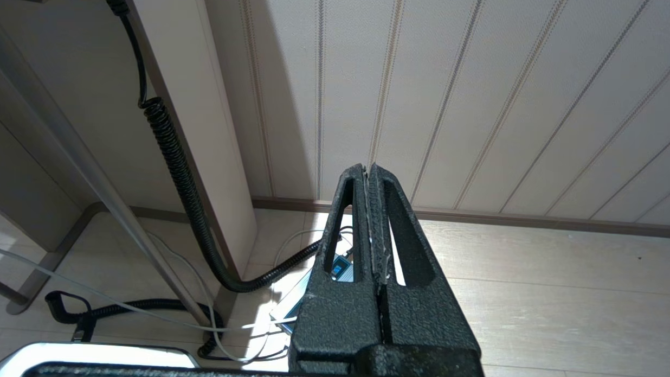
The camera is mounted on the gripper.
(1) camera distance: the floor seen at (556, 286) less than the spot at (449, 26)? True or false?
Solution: False
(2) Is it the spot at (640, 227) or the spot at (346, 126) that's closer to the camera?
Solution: The spot at (346, 126)
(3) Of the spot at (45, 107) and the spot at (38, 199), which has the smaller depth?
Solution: The spot at (45, 107)
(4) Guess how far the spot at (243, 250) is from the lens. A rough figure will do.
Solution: 78 centimeters
